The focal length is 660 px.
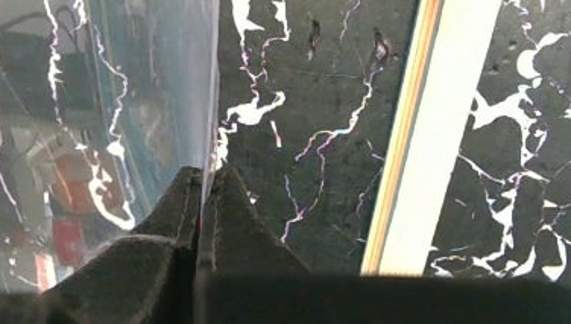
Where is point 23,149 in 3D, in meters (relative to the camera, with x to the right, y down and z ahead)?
(-0.106, -0.005, 0.261)

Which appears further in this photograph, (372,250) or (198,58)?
(372,250)

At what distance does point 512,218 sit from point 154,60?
0.459 feet

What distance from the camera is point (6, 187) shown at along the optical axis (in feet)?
0.90

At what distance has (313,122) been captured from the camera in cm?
23.2

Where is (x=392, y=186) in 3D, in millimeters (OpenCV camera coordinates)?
(38, 8, 244)

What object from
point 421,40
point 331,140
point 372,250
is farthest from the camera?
point 372,250

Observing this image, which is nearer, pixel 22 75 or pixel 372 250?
pixel 22 75

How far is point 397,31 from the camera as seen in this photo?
208 mm

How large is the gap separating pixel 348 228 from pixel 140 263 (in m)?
0.18

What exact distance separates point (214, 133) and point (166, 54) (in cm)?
3.5

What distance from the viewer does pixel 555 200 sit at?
0.24 metres

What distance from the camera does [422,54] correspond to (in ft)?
0.69

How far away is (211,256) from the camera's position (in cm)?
9.2

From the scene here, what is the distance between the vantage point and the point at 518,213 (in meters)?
0.24

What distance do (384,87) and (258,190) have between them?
0.07 meters

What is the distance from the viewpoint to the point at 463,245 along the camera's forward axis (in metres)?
0.25

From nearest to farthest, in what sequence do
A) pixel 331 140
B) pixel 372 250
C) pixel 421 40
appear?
pixel 421 40
pixel 331 140
pixel 372 250

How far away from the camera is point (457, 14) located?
202mm

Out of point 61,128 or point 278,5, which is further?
point 61,128

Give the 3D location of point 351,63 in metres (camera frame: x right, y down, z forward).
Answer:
(0.021, -0.033, 0.217)

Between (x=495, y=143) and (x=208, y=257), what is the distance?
158mm

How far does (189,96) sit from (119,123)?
0.03 m
